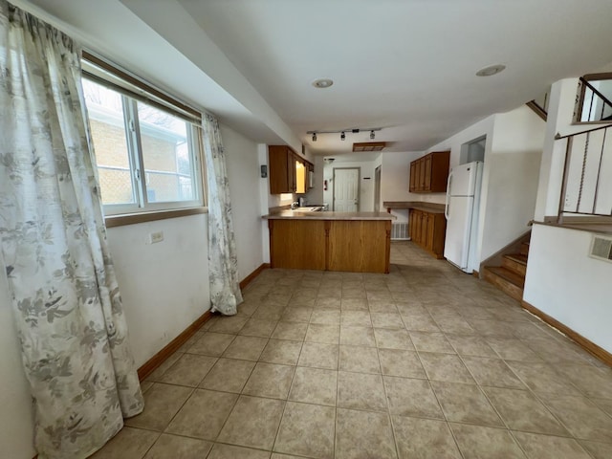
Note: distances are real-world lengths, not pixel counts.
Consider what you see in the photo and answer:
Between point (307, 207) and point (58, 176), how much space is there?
5622mm

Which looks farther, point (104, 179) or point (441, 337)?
point (441, 337)

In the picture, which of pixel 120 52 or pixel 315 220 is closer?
pixel 120 52

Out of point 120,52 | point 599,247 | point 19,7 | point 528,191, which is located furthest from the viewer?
point 528,191

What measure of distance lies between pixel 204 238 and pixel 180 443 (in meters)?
1.61

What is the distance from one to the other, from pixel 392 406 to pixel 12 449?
1.84 m

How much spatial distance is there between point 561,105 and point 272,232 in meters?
3.73

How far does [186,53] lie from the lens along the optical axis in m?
1.36

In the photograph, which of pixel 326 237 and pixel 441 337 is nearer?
pixel 441 337

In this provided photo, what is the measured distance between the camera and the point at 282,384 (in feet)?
5.09

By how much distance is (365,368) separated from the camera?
5.54 feet

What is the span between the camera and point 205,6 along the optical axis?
1.34 meters

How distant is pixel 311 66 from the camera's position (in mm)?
1980

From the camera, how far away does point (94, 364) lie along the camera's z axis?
1.15 meters

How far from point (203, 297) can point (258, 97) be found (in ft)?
7.26

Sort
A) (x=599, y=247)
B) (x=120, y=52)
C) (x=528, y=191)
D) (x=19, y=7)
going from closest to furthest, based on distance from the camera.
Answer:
(x=19, y=7), (x=120, y=52), (x=599, y=247), (x=528, y=191)

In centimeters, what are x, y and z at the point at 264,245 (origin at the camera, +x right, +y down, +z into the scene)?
(-73, 28, 400)

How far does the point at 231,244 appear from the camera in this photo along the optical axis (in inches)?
102

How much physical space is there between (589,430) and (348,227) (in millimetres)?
2815

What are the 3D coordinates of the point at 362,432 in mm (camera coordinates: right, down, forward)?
(307, 1098, 1232)

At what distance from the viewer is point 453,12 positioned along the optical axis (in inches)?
54.6

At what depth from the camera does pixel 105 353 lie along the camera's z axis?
119cm

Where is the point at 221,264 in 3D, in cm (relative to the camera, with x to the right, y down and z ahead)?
(-89, 37, 239)
